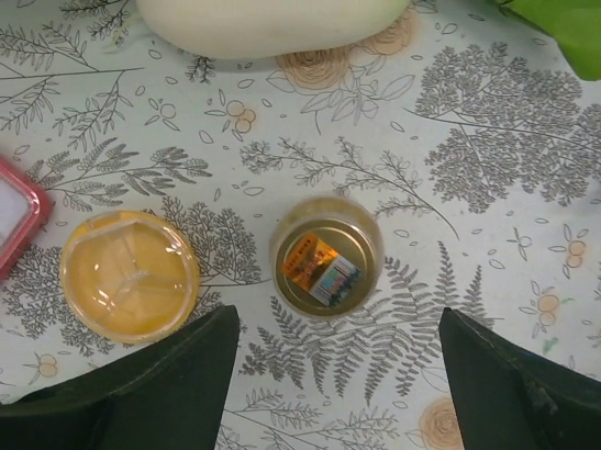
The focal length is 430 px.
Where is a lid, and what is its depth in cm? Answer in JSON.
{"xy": [130, 273], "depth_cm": 24.1}
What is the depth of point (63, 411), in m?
0.06
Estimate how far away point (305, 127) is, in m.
0.24
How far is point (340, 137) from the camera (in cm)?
23.8
